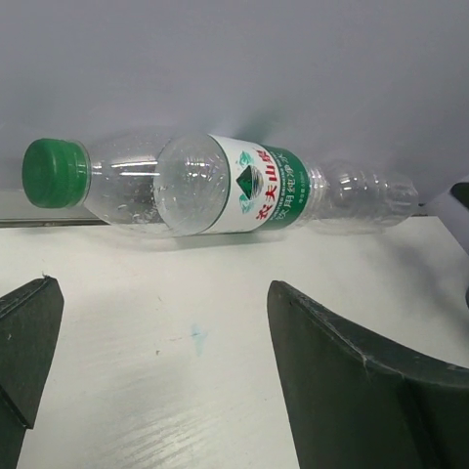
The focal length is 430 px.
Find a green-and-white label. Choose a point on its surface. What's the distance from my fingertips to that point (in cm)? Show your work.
Where the fingertips would meet: at (162, 286), depth ≈ 14.9 cm
Green-and-white label: at (269, 186), depth ≈ 26.8 cm
Ahead = object depth − fingertip depth = 26.8 − 14.9 = 11.9 cm
Right of the fingertips ≈ 6.4 cm
Down from the fingertips ≈ -5.0 cm
Straight-line distance = √(ahead² + right² + down²) = √(11.9² + 6.4² + (-5.0)²) = 14.4 cm
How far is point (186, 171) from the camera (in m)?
0.217
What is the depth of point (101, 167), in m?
0.188
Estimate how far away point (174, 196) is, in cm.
21.5
